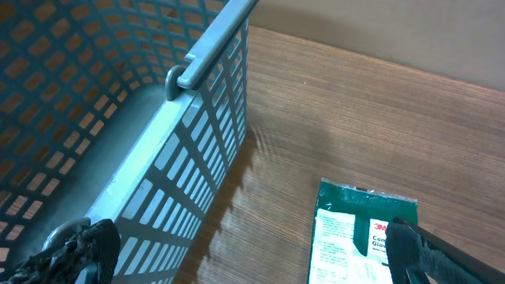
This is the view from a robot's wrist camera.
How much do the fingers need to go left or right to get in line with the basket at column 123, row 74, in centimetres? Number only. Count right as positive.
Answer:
-22.0
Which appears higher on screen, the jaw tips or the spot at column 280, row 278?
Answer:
the jaw tips
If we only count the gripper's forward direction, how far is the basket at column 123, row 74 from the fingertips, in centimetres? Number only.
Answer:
36.7
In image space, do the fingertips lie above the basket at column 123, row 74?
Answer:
no
